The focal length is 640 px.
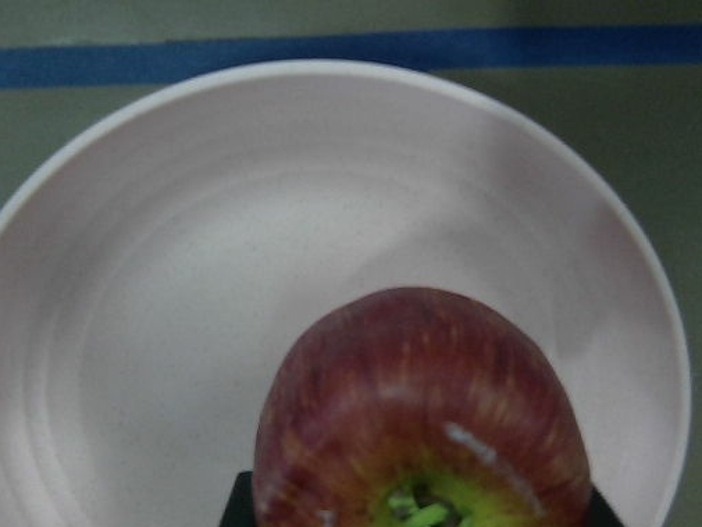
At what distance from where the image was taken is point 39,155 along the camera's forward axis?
17.2 centimetres

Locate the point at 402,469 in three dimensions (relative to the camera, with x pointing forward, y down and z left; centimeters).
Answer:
(11.9, 3.8, -1.0)

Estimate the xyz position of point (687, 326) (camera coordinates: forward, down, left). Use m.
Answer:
(0.193, 0.019, -0.102)

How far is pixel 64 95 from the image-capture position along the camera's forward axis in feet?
0.551

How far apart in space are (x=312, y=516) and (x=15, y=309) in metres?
0.100

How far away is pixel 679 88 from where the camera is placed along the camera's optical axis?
0.173 metres

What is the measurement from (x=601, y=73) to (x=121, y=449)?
6.84 inches

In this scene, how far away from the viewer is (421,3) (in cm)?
16.4

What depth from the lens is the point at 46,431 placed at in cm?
18.6

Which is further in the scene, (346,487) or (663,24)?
(663,24)

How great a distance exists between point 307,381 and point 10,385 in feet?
0.323

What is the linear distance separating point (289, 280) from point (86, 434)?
0.076 m

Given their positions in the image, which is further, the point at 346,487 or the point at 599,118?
the point at 599,118

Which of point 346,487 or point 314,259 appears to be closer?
point 346,487

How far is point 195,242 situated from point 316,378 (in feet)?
0.222

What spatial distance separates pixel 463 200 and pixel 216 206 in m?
0.066

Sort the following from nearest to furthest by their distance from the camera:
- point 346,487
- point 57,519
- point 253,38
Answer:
point 346,487 < point 253,38 < point 57,519

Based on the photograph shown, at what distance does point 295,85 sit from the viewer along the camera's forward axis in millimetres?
148

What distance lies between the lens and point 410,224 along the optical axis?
177 millimetres

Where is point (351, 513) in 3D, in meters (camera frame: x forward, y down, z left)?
(0.119, 0.046, 0.000)

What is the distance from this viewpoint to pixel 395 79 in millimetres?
146

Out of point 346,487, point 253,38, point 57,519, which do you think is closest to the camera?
point 346,487

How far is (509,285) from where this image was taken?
18.2 cm
